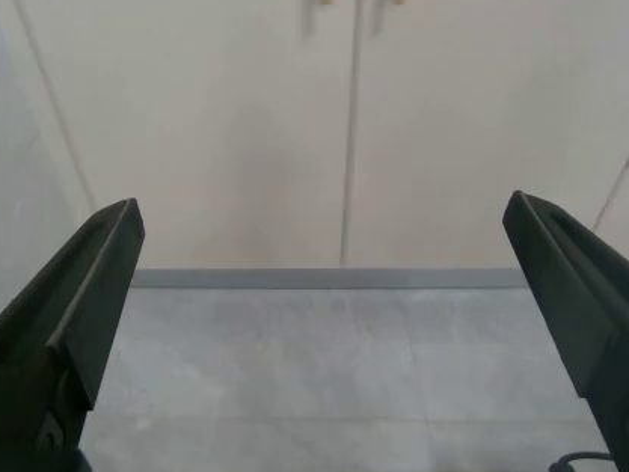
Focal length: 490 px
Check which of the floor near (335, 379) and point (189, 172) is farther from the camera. The floor near (335, 379)
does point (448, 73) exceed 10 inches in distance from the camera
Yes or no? Yes
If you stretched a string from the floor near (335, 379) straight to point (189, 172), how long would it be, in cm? 42 centimetres
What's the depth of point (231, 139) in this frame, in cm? 66 centimetres
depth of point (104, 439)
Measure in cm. 74 centimetres
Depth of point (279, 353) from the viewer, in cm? 85 centimetres
